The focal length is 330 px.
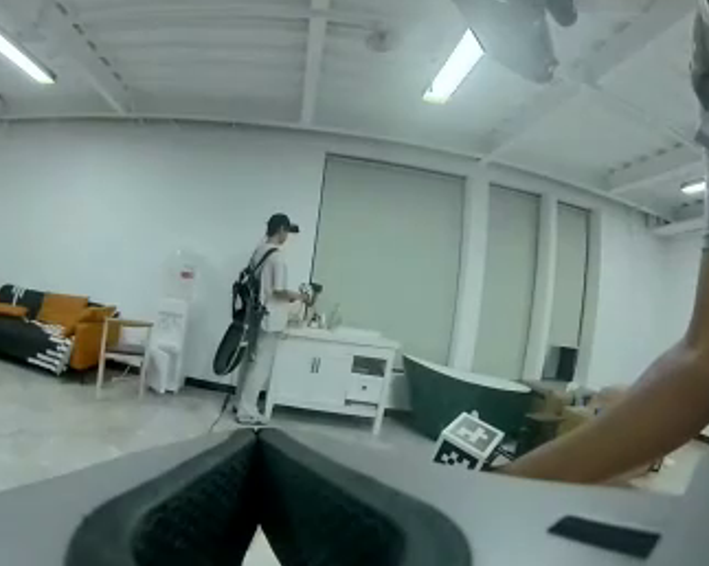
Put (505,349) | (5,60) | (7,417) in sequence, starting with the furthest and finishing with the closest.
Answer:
(505,349)
(5,60)
(7,417)

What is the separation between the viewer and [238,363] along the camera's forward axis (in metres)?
2.442

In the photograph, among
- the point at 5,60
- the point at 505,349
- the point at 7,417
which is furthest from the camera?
the point at 505,349

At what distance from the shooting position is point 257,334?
2.433 meters

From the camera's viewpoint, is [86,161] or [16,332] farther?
[86,161]

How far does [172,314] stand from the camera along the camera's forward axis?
100.79 inches

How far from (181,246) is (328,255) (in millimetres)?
1450

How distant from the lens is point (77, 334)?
2.039m

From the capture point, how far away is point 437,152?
349.1 centimetres

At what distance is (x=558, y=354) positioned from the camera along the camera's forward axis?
392.6 cm

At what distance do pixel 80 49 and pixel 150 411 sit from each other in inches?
115.49

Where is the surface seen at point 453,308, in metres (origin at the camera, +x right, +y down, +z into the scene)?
(1.034, 0.263, 3.549)

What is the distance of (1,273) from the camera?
2301 mm

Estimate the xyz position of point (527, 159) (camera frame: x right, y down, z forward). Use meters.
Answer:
(1.932, -1.301, 3.473)

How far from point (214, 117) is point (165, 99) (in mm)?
571

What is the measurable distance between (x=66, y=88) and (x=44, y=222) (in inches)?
58.83

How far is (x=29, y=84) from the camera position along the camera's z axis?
6.616 ft

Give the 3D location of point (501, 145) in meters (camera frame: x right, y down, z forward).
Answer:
(1.470, -1.291, 3.104)

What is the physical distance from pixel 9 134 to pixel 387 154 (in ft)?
14.657

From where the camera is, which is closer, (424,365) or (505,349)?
(424,365)

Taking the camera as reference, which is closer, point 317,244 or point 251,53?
point 251,53

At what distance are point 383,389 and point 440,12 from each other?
8.979 feet

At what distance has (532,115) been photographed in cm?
263.1
